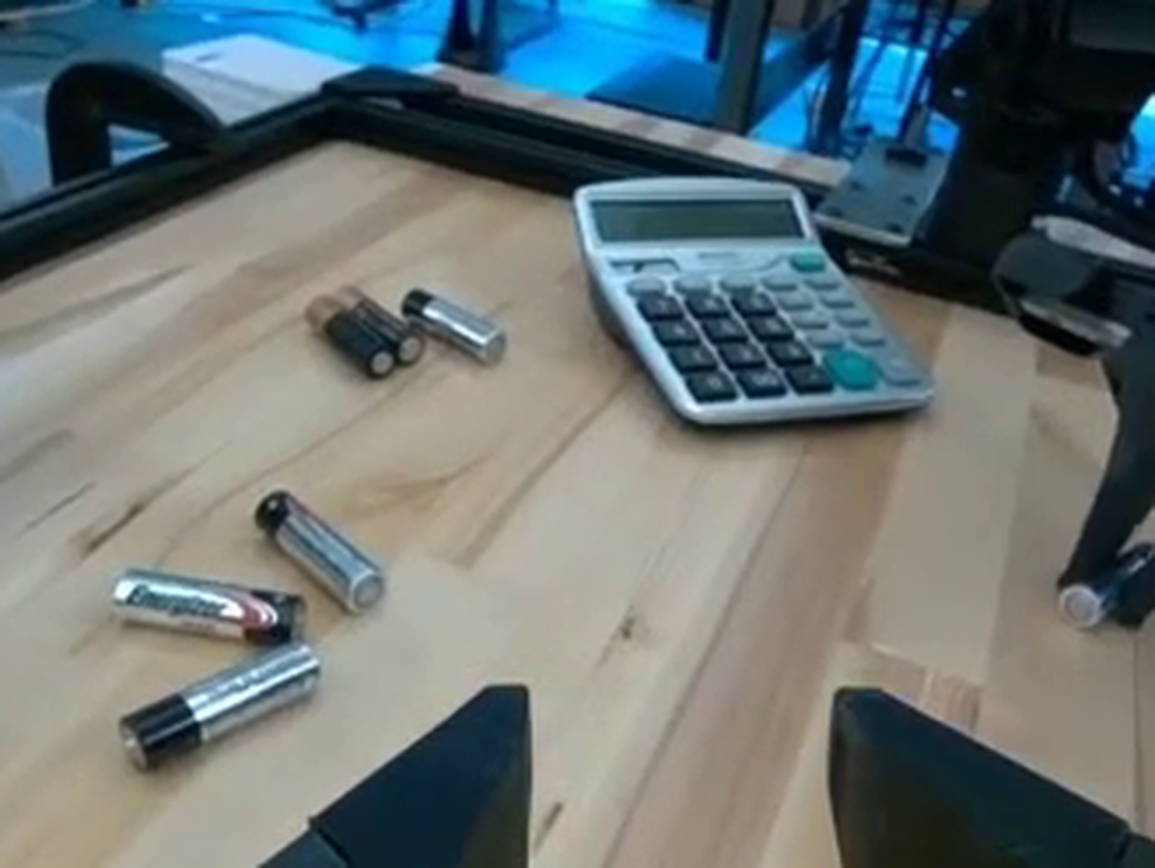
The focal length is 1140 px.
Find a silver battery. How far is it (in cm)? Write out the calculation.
Position in the image: (243, 694)
Opposite edges: (128, 748), (315, 660)
Span in pixels = √((315 - 128)² + (748 - 660)²) = 207 px
Physical span ≈ 5.0 cm
Depth = focal length · physical span / span in pixels = 1140 · 5.0 / 207 = 27.5 cm
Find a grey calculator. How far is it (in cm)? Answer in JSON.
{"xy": [764, 344], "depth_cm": 47.1}
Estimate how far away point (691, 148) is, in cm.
74.1
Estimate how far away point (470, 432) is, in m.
0.418
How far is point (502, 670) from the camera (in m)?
0.317
